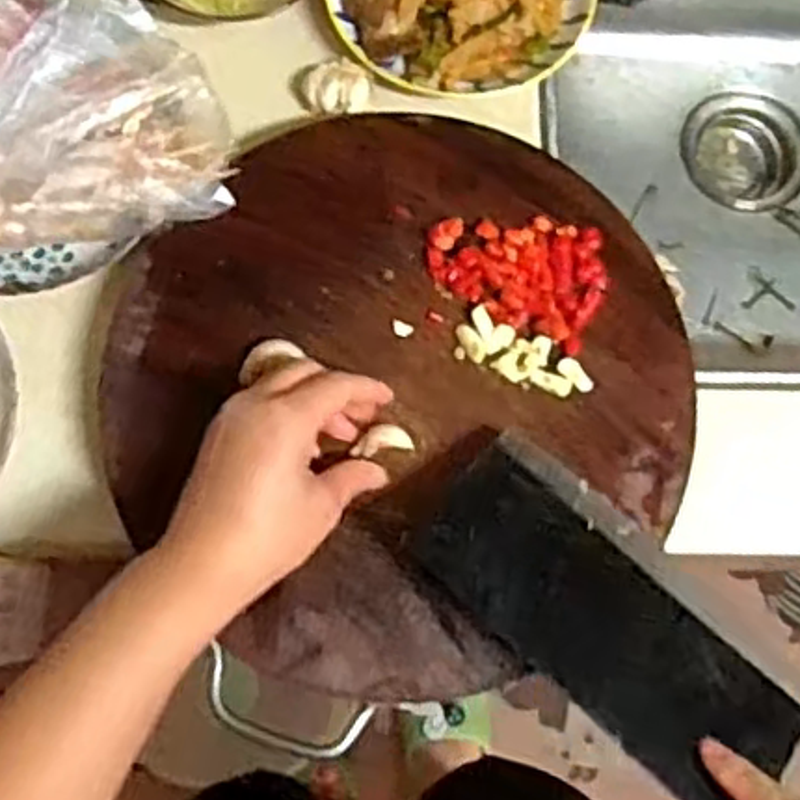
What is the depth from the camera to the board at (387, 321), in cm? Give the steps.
Edges: (97, 407), (696, 407)
Actual span parallel to the image plane ≈ 33.1 cm
Span in pixels = 696 - 97 = 599 px
Focal length ≈ 1050 px
Depth = focal length × actual span / span in pixels = 1050 × 33.1 / 599 = 58.0 cm
